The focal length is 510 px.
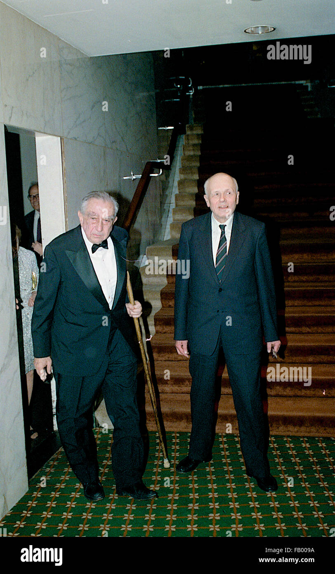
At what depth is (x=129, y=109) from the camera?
554 centimetres

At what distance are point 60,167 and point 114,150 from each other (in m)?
1.40

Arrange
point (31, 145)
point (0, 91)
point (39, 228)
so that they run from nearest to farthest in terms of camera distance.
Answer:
point (0, 91) → point (39, 228) → point (31, 145)

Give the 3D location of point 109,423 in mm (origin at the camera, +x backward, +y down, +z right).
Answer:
(-4195, 1130, -477)

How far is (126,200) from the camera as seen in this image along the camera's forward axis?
5.36 m

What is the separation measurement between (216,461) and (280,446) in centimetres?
53

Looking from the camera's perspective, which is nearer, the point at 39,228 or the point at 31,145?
the point at 39,228

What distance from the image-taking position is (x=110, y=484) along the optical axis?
326 cm

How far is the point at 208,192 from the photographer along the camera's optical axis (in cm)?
293

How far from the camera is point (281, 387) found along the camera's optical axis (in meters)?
4.14

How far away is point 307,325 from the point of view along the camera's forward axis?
464 cm

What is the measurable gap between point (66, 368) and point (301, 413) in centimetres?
194

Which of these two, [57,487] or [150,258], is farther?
[150,258]

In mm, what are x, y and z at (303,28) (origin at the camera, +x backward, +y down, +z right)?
(-3438, -1755, 920)

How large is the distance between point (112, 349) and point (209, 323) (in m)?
0.60

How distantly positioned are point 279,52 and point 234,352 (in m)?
8.45

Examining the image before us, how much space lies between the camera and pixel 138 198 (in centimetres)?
469

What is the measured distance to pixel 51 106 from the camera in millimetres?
3479

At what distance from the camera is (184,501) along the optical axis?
3020mm

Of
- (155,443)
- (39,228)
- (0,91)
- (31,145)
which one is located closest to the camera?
(0,91)

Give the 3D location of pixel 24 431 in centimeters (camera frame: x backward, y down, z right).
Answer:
(-320, 91, -90)

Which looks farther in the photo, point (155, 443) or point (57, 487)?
point (155, 443)
